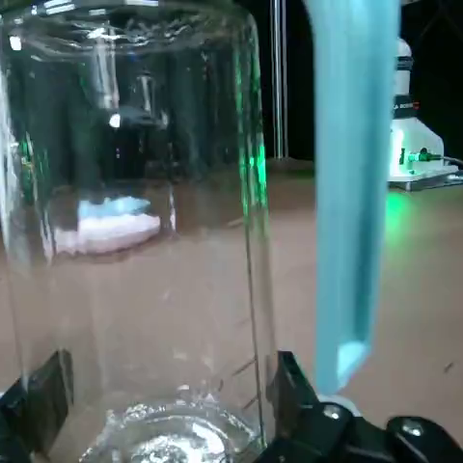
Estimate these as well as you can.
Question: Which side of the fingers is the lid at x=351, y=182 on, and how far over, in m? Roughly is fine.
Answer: 0.05 m to the right.

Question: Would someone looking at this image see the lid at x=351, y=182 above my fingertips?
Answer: Yes.

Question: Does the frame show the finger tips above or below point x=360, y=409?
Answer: Above.

